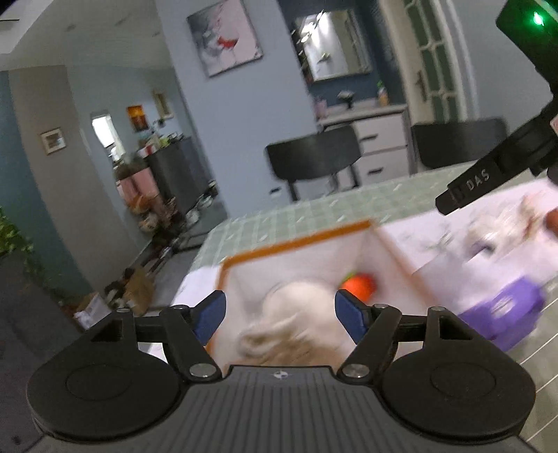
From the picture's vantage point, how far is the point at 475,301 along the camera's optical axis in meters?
0.204

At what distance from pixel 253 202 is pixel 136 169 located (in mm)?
1465

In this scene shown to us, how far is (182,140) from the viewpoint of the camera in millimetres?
3280

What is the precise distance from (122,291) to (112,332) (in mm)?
2061

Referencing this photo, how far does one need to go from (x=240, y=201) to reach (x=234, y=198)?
0.189ft

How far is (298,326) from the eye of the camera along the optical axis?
0.284 m

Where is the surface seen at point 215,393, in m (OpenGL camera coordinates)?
(-0.015, -0.037, -0.050)

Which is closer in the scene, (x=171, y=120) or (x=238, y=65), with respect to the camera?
(x=238, y=65)

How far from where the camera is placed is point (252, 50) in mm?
1542

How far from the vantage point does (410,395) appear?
46mm

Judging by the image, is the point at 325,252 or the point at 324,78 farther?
the point at 324,78

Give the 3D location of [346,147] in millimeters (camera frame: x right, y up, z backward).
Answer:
(285, 372, -1074)

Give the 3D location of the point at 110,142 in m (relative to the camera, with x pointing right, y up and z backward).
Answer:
(-1.812, 0.958, -2.221)

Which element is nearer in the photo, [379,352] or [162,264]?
[379,352]

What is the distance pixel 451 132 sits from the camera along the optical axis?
70.6 cm

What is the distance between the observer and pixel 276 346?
0.842 feet

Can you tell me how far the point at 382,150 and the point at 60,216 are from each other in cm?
266.7

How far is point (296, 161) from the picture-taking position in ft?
3.510

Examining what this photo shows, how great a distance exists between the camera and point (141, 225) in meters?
2.503

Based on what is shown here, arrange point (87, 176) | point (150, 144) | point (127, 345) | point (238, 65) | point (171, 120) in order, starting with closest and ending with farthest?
1. point (127, 345)
2. point (238, 65)
3. point (87, 176)
4. point (150, 144)
5. point (171, 120)

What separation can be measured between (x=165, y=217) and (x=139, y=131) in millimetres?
1209

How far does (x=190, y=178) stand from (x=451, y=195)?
11.524ft

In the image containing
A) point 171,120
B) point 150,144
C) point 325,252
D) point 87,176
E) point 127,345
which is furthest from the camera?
point 171,120
